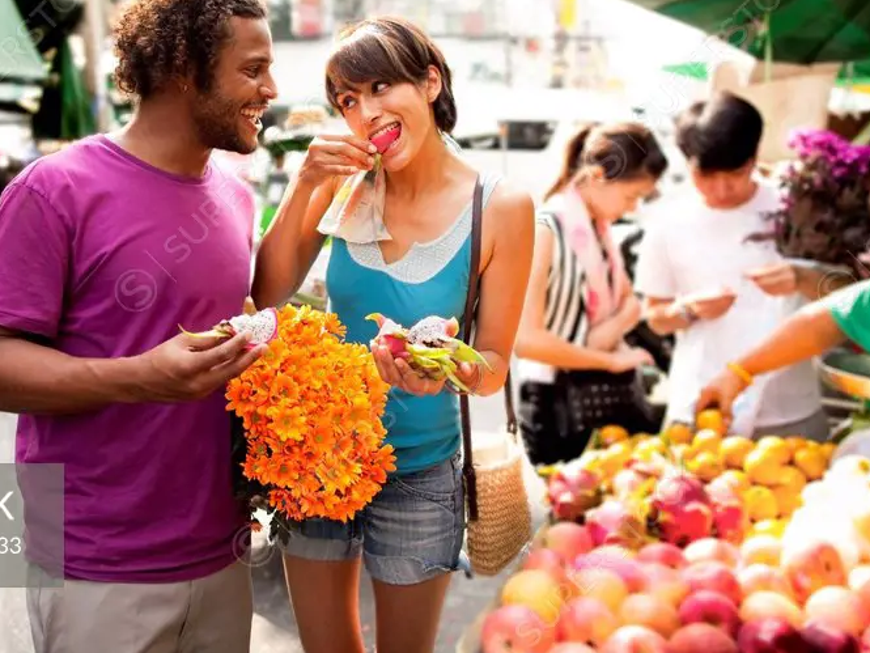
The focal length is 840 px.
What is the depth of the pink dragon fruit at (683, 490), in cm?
249.0
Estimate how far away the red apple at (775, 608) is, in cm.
201.6
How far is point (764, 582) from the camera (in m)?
2.15
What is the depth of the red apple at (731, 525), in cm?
251.0
